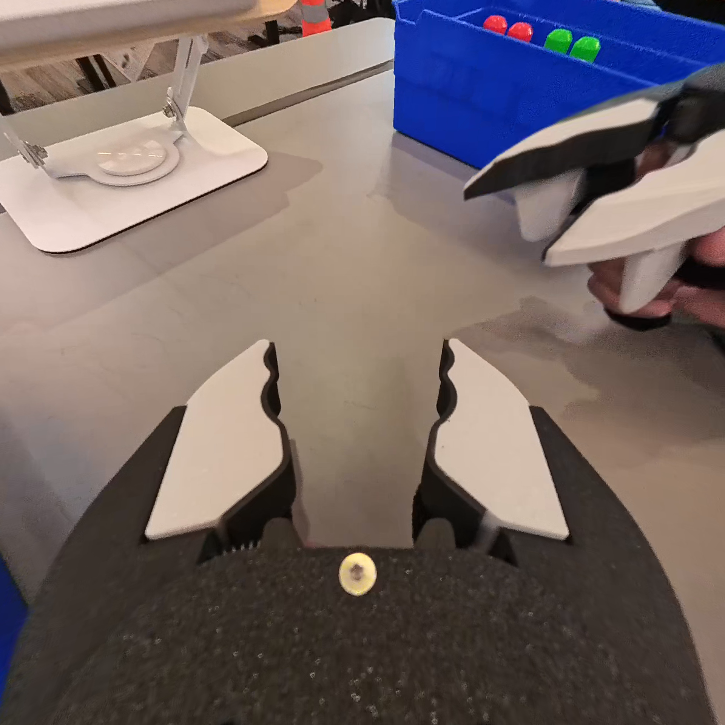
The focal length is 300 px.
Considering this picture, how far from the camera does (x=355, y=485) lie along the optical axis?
0.564 ft

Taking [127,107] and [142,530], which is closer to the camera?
[142,530]

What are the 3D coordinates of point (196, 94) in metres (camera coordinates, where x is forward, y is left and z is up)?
(0.392, 0.214, 0.345)

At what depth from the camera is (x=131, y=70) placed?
63.28 inches

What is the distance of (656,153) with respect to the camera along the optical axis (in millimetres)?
155

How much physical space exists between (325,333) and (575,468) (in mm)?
176

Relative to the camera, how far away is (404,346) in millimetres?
220

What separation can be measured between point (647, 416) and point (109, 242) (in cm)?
42.8

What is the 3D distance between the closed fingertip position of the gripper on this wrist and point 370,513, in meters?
0.095

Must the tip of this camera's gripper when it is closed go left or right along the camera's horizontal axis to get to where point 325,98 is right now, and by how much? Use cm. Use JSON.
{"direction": "left", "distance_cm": 4.8}

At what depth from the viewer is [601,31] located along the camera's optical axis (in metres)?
0.336

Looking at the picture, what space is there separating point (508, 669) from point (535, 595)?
1.1 centimetres

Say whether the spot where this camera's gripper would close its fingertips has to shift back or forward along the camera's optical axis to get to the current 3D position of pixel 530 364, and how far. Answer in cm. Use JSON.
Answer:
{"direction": "forward", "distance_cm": 7.4}

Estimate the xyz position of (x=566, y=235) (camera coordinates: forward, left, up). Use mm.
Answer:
(110, -74, 46)

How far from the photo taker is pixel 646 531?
16.7cm

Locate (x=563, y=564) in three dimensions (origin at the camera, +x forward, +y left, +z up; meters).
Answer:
(0.054, -0.035, -0.036)

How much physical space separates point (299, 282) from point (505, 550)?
0.225 metres

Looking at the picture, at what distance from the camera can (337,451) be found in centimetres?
18.1

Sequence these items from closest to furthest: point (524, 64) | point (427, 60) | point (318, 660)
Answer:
point (318, 660) < point (524, 64) < point (427, 60)

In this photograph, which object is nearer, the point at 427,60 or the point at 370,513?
the point at 370,513

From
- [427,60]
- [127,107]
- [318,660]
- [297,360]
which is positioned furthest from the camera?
[127,107]

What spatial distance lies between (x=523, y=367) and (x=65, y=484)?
286 millimetres

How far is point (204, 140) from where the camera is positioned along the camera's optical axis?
1.094 feet

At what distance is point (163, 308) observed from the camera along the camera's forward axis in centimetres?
22.6

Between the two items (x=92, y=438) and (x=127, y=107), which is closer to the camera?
(x=92, y=438)

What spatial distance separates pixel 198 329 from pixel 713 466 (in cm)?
34.6

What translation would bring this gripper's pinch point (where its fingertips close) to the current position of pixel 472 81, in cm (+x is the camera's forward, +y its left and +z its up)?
(13.8, -10.3, 25.0)
